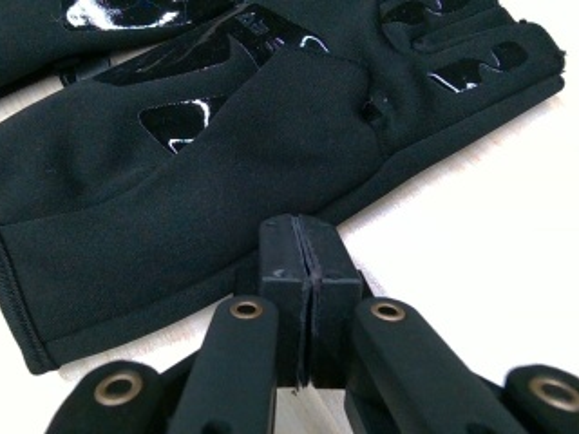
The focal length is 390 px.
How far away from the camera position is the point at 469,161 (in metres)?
0.122

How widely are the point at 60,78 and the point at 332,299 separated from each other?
0.148m

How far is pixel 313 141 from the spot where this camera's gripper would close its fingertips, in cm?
3.0

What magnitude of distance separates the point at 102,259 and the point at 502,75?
0.438 feet

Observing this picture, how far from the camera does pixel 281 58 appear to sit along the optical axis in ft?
0.448

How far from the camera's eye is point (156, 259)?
0.096 metres

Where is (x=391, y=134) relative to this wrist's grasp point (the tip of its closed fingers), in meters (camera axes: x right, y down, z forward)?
(0.032, -0.031, 0.008)

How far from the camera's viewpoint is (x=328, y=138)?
0.117m

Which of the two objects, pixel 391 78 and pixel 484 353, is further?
pixel 391 78

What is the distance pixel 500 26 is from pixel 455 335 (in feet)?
0.368

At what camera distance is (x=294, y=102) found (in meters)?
0.123

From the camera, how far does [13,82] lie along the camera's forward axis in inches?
6.00

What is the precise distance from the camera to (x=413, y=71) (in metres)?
0.134

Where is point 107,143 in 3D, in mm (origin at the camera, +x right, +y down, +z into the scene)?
(-56, -22, 115)

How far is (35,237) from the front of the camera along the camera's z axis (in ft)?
0.308

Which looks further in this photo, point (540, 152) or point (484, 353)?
point (540, 152)

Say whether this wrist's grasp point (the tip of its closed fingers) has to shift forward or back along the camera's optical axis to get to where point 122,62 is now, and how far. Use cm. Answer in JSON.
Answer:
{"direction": "forward", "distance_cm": 2.7}

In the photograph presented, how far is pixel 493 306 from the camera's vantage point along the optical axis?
0.119m

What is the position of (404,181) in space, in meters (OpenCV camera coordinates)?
(0.033, -0.010, 0.117)

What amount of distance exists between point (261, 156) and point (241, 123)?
0.042ft

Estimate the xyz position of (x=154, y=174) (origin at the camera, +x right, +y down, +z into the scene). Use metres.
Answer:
(-0.039, -0.012, 0.109)

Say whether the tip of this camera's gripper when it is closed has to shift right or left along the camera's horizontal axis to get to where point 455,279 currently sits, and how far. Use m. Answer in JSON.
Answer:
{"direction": "right", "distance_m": 0.051}

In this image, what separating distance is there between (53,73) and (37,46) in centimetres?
1.2

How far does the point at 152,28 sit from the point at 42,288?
11.2cm

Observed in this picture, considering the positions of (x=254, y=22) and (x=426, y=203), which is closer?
(x=426, y=203)
